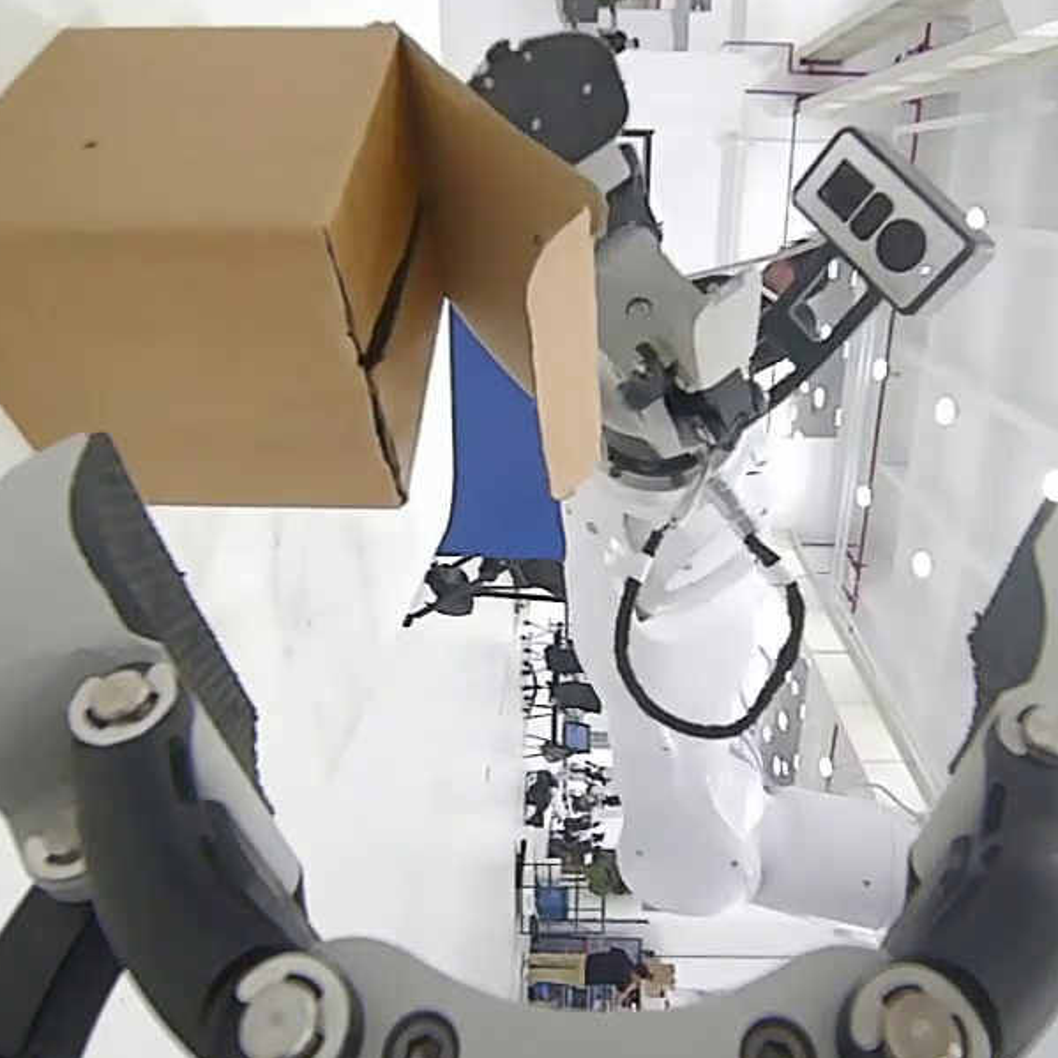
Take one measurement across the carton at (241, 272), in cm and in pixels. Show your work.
Real size ≈ 10.9 cm
Edge pixels: (241, 27), (241, 506)
Size in pixels = 506 − 27 = 479 px
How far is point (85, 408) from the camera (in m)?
0.173
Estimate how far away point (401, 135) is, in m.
0.193
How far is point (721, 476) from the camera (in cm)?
34.3
